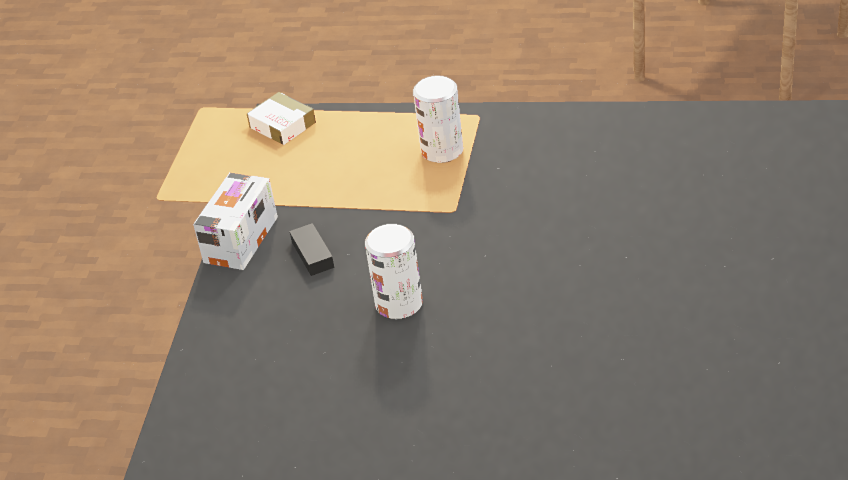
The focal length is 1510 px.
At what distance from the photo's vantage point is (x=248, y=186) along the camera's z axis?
219.9 cm

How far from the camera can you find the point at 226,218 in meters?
2.148

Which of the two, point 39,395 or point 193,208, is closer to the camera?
point 39,395

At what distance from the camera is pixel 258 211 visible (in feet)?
7.189

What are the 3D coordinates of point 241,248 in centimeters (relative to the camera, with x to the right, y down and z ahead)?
(-26.1, 1.2, 215.7)

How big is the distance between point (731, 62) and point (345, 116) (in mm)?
1630

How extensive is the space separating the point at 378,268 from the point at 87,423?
4.146 ft

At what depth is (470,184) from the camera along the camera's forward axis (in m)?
2.271

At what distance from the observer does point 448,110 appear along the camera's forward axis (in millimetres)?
2251

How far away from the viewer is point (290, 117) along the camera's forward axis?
2396 mm

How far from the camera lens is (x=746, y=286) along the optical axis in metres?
2.045

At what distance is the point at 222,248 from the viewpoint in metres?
2.159

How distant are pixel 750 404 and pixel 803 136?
1.835ft

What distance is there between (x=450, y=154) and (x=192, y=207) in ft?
4.526

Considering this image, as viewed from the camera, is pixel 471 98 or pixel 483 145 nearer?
pixel 483 145

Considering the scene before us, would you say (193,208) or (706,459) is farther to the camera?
(193,208)

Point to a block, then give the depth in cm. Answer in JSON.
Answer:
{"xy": [311, 249], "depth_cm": 216.0}

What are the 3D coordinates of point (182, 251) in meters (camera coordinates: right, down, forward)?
(-0.550, 0.026, 3.432)
